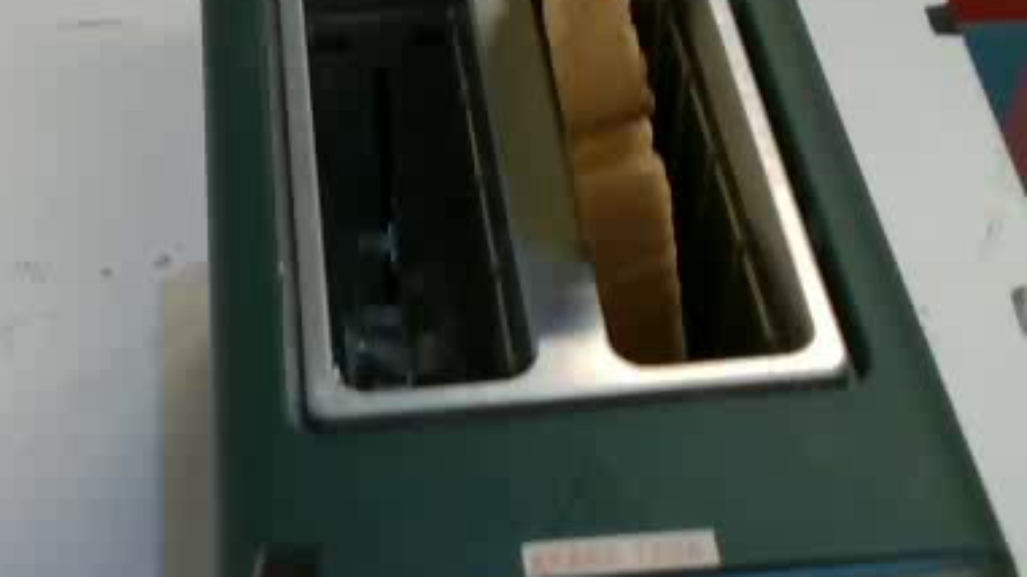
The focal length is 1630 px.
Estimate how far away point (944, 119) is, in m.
0.527
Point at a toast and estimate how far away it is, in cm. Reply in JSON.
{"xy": [597, 117], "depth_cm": 27.4}
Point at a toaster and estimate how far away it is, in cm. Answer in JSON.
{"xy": [920, 492], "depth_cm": 25.6}
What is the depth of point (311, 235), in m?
0.293
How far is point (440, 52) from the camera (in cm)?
37.4
